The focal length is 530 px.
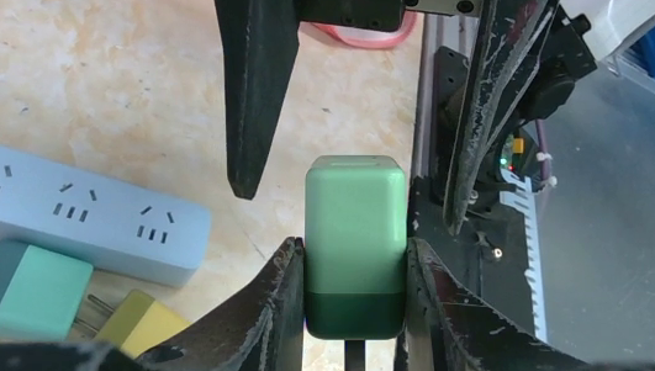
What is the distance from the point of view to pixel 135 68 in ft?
1.260

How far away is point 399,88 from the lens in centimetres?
50.4

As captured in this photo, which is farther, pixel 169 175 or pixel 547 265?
pixel 547 265

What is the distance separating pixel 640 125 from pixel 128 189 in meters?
0.649

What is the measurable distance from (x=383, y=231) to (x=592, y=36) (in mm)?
314

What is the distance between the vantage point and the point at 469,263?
42.5cm

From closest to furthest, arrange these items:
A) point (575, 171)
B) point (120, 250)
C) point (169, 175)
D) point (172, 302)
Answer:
point (120, 250) < point (172, 302) < point (169, 175) < point (575, 171)

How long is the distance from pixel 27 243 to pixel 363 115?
0.910 feet

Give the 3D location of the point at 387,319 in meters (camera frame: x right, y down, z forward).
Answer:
(0.016, 0.035, 0.138)

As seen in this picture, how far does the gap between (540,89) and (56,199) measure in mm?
328

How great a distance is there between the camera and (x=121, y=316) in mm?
272

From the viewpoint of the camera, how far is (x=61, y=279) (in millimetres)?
270

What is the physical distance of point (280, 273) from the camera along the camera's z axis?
117mm

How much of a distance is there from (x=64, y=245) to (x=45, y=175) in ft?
0.132

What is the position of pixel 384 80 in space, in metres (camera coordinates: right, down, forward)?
(0.054, -0.099, 0.499)

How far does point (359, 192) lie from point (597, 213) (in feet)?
1.588

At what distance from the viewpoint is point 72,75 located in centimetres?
35.9

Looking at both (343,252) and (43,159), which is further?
(43,159)

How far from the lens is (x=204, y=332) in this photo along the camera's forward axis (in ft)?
0.280

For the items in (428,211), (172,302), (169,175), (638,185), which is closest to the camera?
(172,302)

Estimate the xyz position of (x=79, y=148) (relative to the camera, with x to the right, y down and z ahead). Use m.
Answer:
(-0.153, -0.023, 0.336)

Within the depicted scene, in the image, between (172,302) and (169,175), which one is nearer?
(172,302)

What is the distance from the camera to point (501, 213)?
0.465 meters
